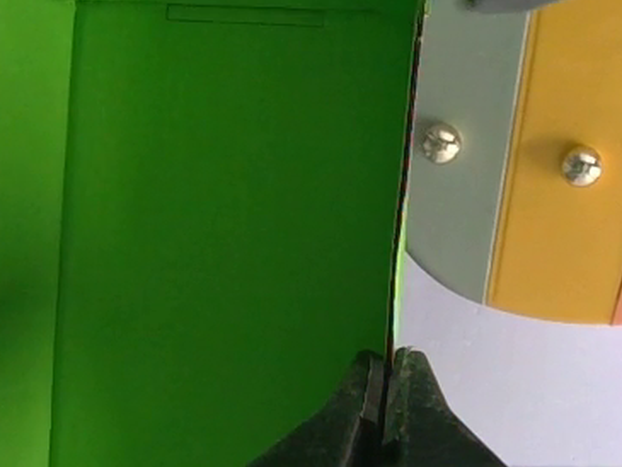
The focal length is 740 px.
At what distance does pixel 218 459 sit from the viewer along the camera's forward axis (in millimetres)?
158

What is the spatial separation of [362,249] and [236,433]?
0.155 feet

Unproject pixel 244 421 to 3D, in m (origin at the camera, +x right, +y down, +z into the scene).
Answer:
(-0.013, 0.040, 0.156)

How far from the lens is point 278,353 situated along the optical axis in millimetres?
154

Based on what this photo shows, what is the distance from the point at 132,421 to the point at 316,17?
0.306 feet

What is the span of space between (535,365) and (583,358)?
0.040 m

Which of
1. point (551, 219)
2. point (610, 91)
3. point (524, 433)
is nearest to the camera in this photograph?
point (610, 91)

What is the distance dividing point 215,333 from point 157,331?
0.043ft

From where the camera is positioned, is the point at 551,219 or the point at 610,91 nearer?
the point at 610,91

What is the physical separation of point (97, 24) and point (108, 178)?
0.033 meters

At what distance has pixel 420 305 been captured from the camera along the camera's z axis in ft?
2.022

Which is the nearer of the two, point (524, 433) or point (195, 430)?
point (195, 430)

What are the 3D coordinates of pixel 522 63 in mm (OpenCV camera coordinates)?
(110, -88, 378)

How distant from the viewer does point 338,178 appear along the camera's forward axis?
151 mm

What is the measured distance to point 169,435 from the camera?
16.2cm

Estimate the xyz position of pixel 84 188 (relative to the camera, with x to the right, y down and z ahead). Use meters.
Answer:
(-0.047, -0.009, 0.168)

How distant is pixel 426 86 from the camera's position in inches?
15.74

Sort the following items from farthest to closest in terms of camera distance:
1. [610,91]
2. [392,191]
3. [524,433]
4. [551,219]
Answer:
1. [524,433]
2. [551,219]
3. [610,91]
4. [392,191]

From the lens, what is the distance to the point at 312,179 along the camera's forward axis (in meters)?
0.153

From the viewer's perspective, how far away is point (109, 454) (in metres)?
0.166

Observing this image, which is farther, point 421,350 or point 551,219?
point 421,350

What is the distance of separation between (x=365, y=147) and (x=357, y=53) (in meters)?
0.019

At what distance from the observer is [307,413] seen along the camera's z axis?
15.2 centimetres
